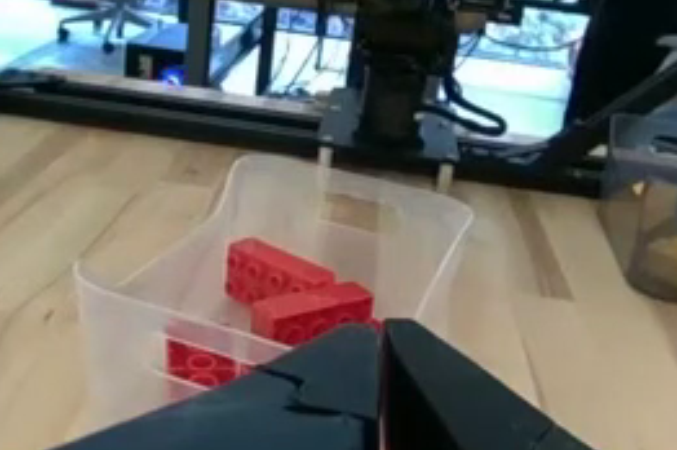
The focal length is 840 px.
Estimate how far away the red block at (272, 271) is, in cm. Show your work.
Physical size ≈ 6.3 cm
Edges: (226, 271), (332, 271)
Size in pixels = 332 − 226 = 106 px
Depth = focal length × physical size ÷ size in pixels = 840 × 6.3 ÷ 106 = 49.9 cm
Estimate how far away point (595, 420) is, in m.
0.426
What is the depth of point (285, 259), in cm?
48.0
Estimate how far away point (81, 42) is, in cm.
424.0
